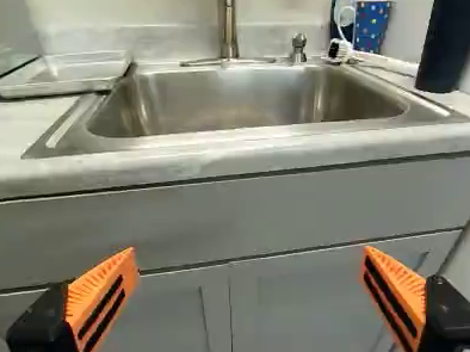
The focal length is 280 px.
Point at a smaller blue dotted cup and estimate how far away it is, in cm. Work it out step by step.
Location: (373, 11)
Edge pixels: (356, 22), (387, 27)
Size in the image = sqrt((387 - 356)**2 + (27 - 22)**2) = 31 px
True size ~ 8.0 cm
Depth = focal length * true size / size in the image = 280 * 8.0 / 31 = 72.3 cm
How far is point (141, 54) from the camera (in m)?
0.799
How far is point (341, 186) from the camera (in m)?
0.423
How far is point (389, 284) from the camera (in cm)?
14.3
